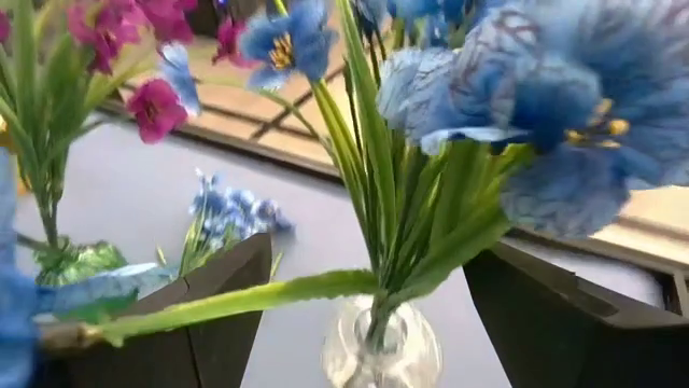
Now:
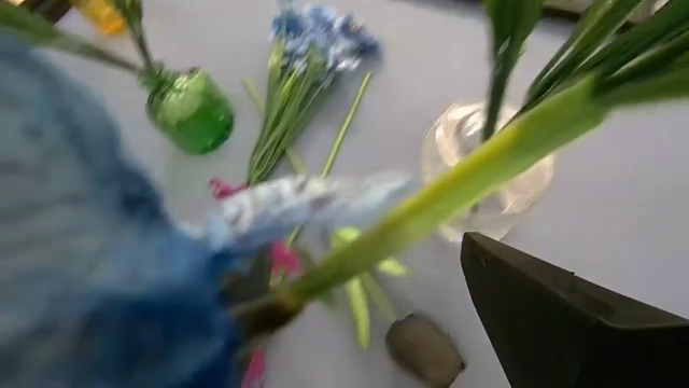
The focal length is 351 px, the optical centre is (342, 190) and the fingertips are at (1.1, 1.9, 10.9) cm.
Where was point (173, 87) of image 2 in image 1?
[75, 262]
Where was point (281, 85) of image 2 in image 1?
[195, 261]
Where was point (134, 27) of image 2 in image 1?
[46, 208]
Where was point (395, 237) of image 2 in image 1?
out of view
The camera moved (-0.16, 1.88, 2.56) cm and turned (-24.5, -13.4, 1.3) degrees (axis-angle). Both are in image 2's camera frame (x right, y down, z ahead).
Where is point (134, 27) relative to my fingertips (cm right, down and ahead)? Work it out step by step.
Same point in image 1: (46, 208)
Lens distortion: small, but the parallax is too slight for a reliable depth
Depth by eye ≈ 24.2 cm
Right of the camera ≈ -14.6 cm
Down from the camera ≈ -11.4 cm
Offset = (right, down, depth) - fingertips = (-14.6, -11.4, 24.2) - (1.1, 1.9, 10.9) = (-15.7, -13.3, 13.3) cm
Would closing now pinch that exact spot? no
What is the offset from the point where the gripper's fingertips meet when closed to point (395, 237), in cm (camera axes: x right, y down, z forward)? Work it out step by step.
Same point in image 1: out of view, so can't triangulate
Depth by eye ≈ 10.6 cm
Right of the camera = (x - centre x) · depth / focal length = (395 - 342) · 10.6 / 351 = 1.6 cm
Down from the camera = (y - centre y) · depth / focal length = (237 - 190) · 10.6 / 351 = 1.4 cm
Offset = (right, down, depth) - fingertips = (1.6, 1.4, 10.6) - (1.1, 1.9, 10.9) = (0.5, -0.5, -0.3) cm
Would closing now pinch that exact spot? yes
